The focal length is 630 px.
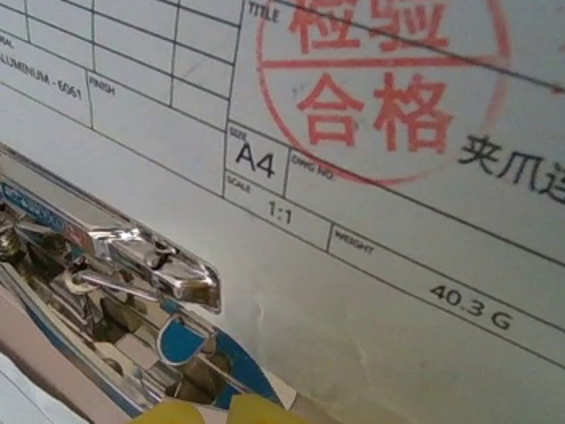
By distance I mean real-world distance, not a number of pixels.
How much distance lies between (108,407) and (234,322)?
0.062m

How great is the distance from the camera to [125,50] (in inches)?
2.93

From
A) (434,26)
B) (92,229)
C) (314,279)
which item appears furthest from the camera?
(92,229)

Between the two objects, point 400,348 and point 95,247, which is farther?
point 95,247

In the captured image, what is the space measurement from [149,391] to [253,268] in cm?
4.2

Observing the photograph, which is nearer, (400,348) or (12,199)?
(400,348)

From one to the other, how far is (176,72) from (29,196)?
0.162 ft

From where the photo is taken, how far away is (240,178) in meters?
0.073

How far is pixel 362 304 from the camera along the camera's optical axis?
0.072 meters

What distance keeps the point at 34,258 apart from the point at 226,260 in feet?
0.171

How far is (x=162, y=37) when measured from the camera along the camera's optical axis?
0.231 feet

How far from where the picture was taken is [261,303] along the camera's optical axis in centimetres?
8.3

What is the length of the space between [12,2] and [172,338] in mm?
56

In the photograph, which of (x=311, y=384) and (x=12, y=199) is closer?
(x=311, y=384)

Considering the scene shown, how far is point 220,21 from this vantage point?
6.5cm

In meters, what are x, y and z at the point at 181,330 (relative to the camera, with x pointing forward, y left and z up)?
(0.097, 0.016, -0.018)

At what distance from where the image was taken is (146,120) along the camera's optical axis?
79 mm

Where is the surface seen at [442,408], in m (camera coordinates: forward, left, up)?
(0.073, -0.018, -0.022)

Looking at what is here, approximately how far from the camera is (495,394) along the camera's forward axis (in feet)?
0.220

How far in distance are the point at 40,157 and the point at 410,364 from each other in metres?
0.065

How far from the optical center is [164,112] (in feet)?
0.249

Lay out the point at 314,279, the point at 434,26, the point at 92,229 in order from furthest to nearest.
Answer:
the point at 92,229
the point at 314,279
the point at 434,26

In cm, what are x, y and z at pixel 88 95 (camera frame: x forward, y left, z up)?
(8.3, 2.6, 1.6)
